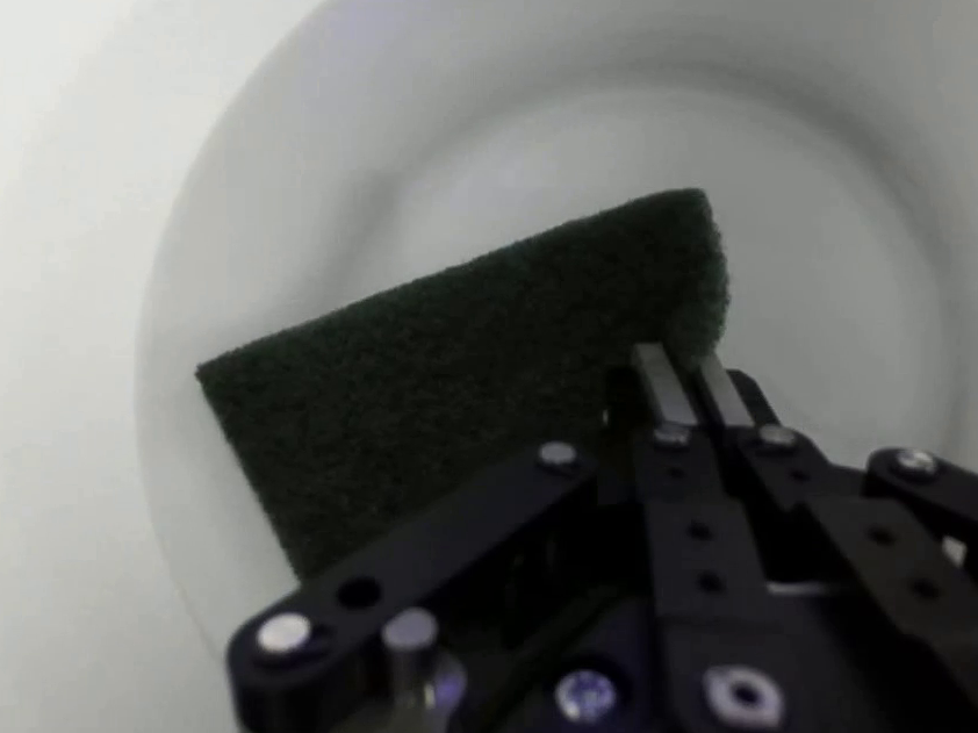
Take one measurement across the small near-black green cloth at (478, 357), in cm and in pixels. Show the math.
Actual size ≈ 11.5 cm
Opposite edges: (248, 474), (718, 236)
Apparent size = √((718 − 248)² + (474 − 236)²) = 527 px
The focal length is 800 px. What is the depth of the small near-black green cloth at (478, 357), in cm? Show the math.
Distance from the camera = focal length × actual size / apparent size = 800 × 11.5 / 527 = 17.5 cm
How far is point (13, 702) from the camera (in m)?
0.212
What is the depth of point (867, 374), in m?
0.208
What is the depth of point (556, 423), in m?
0.175
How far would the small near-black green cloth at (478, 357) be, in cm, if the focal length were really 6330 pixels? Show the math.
Distance from the camera = focal length × actual size / apparent size = 6330 × 11.5 / 527 = 138.1 cm
